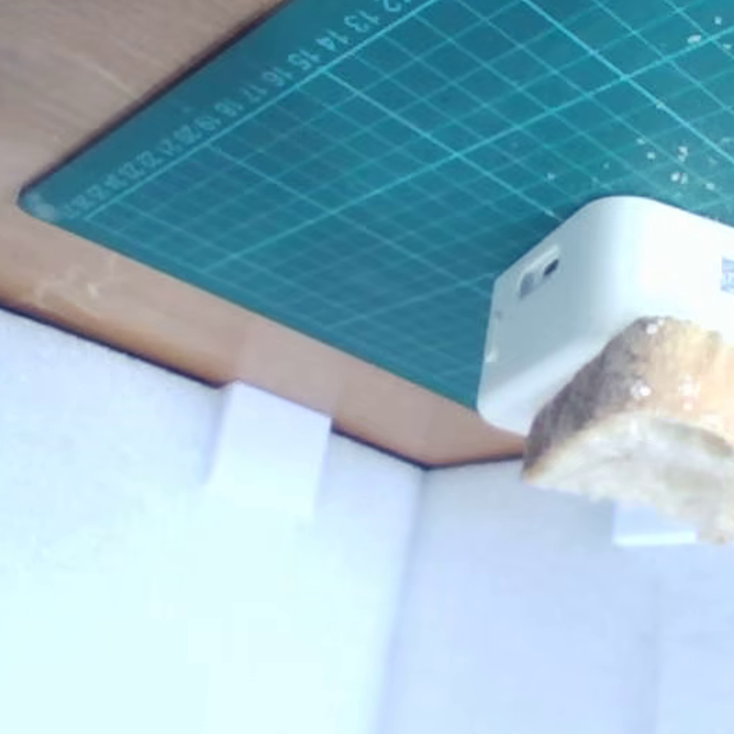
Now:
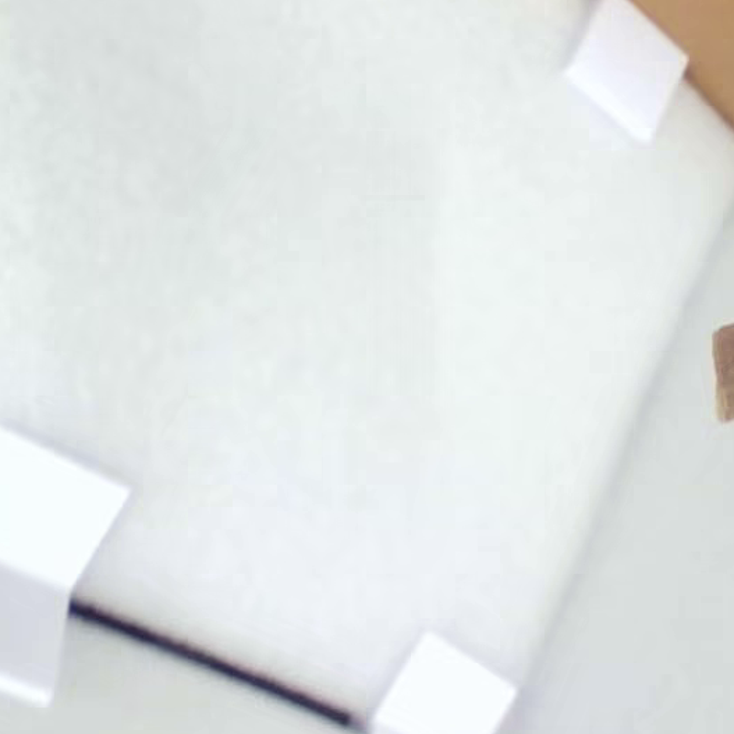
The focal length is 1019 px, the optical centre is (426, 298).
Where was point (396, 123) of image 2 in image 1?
[27, 623]
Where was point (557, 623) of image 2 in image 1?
out of view
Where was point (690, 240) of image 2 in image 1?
[374, 592]
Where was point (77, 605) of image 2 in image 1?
out of view
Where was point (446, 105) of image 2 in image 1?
[81, 578]
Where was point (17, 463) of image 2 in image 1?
out of view
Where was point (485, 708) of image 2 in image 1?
out of view
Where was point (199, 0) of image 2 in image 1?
out of view
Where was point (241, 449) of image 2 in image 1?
out of view
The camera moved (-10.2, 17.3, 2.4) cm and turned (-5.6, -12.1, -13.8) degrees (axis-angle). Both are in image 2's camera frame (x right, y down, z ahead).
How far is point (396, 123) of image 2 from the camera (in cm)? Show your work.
Same point in image 1: (27, 623)
Lens distortion: small
With the camera's turn undone = (27, 623) rotated by (5.6, 12.1, 13.8) degrees = (215, 430)
Parallax in y = 430 - 123 = 307 px
Pixels from centre = 430 - 298 = 132 px
Depth = (focal length × move down - pixels from centre × move ahead) / parallax = (1019 × 17.3 - 132 × 2.4) / 307 = (17628.7 - 316.8) / 307 = 17311.9 / 307 = 56.4 cm
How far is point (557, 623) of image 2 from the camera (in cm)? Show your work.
Same point in image 1: out of view, so can't triangulate
Depth ≈ 62.5 cm
